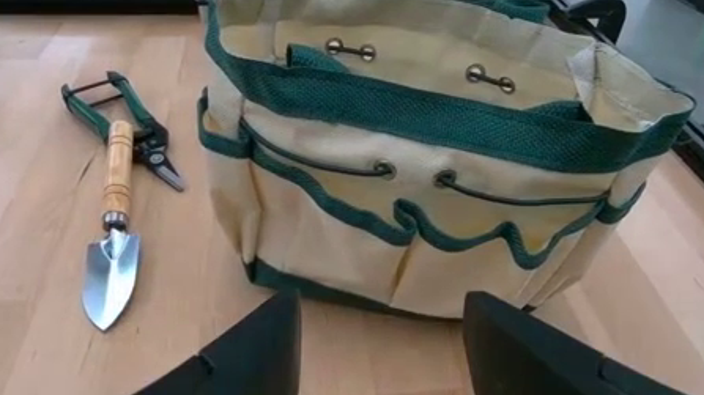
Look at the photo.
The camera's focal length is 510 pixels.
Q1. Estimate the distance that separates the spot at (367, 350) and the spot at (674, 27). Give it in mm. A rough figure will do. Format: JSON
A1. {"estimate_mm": 3319}

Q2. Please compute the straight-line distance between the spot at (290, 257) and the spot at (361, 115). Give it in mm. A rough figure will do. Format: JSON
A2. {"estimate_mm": 97}

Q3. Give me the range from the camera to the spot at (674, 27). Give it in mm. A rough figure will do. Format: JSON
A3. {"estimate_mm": 2889}

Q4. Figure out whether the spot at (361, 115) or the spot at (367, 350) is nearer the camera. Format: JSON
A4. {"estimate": "spot at (361, 115)"}

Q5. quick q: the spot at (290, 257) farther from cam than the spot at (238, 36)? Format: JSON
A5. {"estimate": true}

